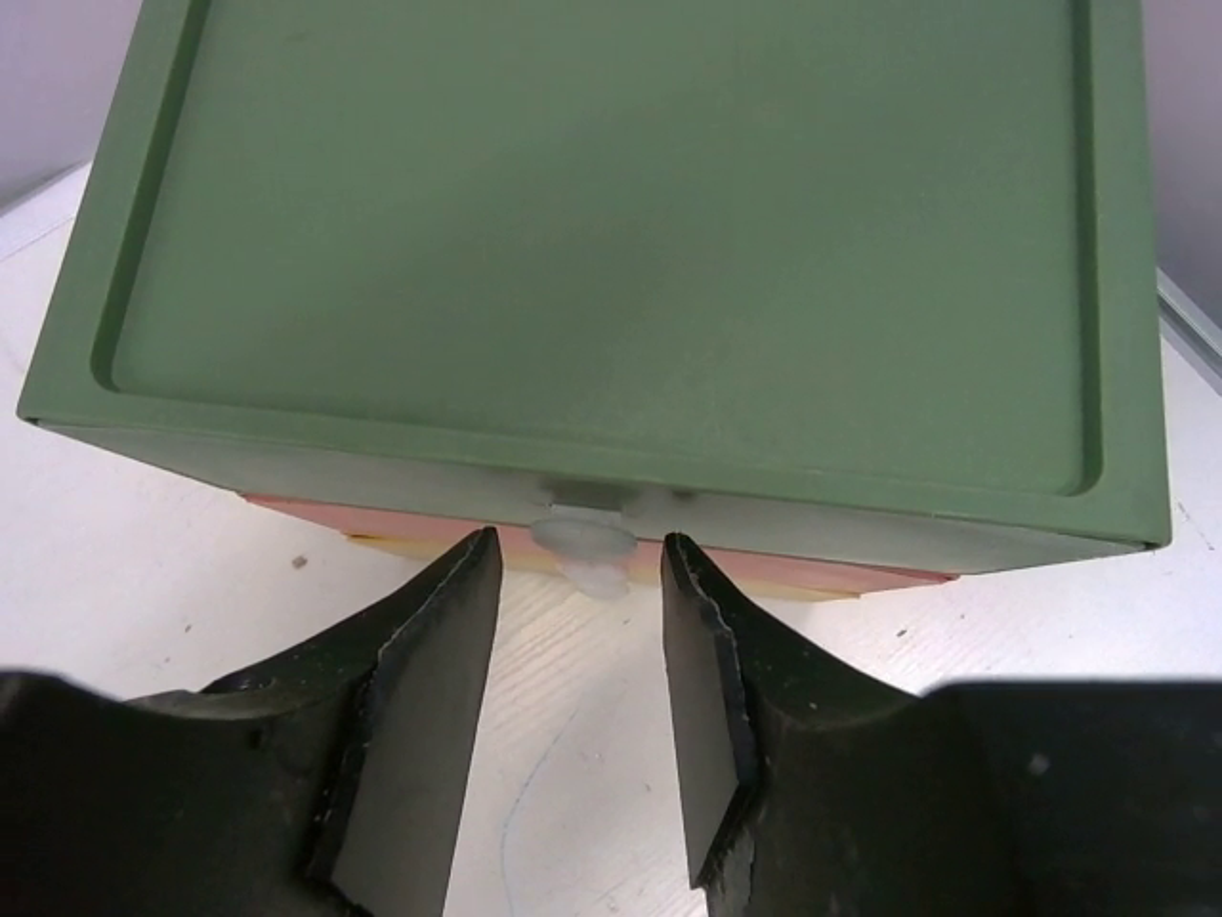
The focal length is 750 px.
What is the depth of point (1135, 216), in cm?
12.4
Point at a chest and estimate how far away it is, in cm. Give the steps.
Pixel: (611, 230)
Endpoints: (52, 297), (1154, 297)
Size in the image = 1154 − 52 = 1102 px
True size ≈ 18.3 cm
Depth = focal length × true size / size in the image = 750 × 18.3 / 1102 = 12.5 cm
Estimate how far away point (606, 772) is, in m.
0.312
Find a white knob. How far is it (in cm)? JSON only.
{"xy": [589, 541], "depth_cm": 15.2}
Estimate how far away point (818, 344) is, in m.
0.119
